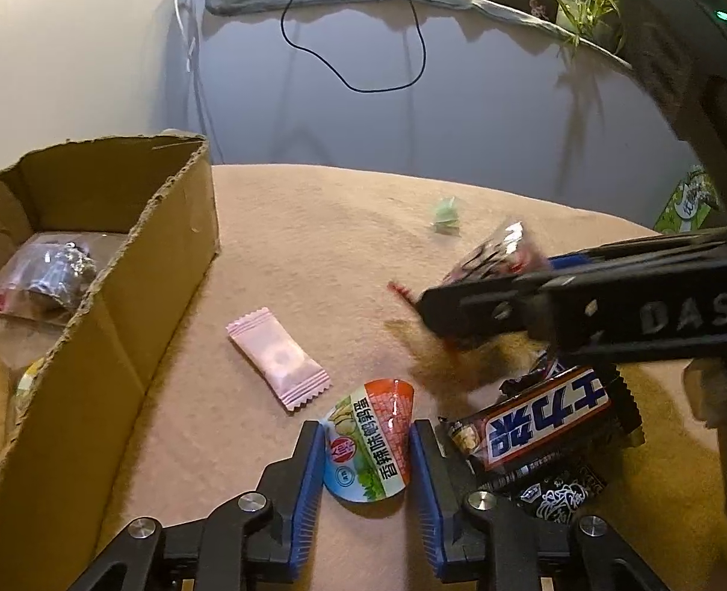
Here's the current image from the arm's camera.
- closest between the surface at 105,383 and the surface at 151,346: surface at 105,383
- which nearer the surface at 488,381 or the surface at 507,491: surface at 507,491
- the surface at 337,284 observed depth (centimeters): 18
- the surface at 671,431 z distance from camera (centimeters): 14
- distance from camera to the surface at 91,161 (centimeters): 16
